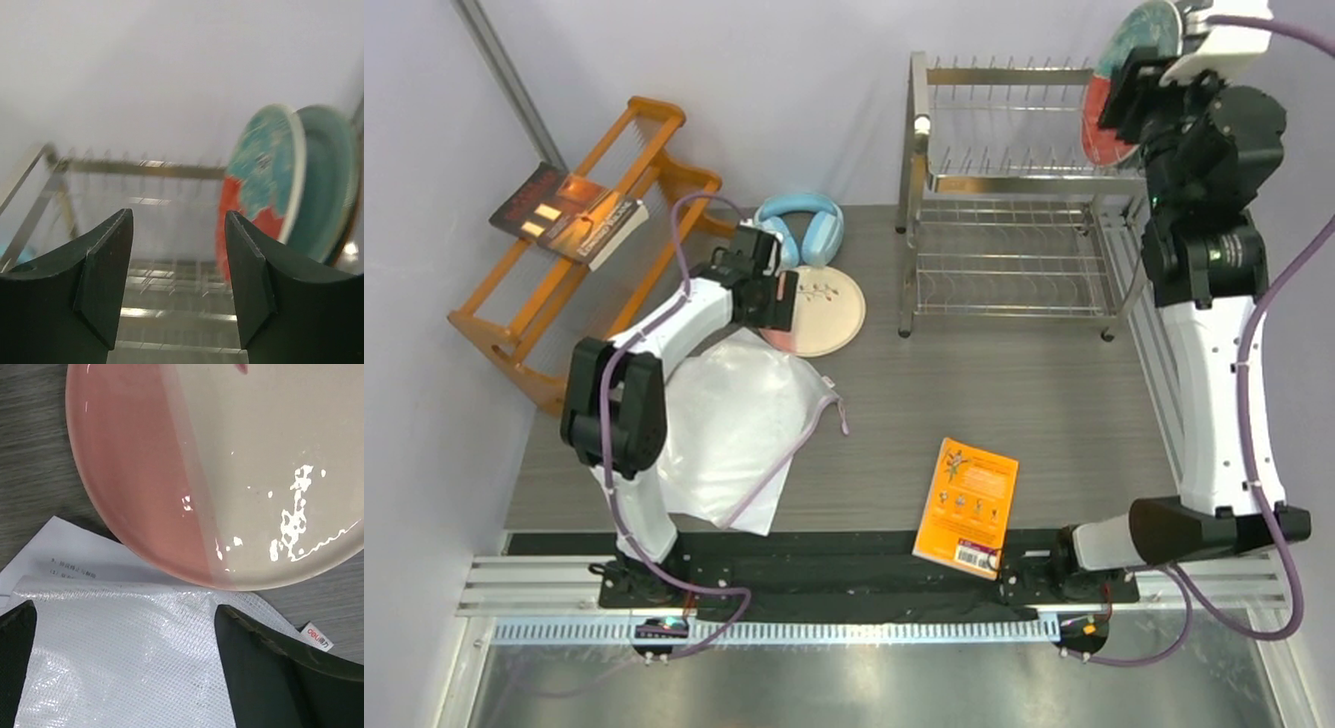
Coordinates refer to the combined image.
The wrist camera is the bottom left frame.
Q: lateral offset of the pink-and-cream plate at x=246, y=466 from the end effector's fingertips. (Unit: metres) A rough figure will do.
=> 0.07 metres to the right
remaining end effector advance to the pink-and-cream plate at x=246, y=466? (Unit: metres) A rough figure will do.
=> roughly 0.10 metres
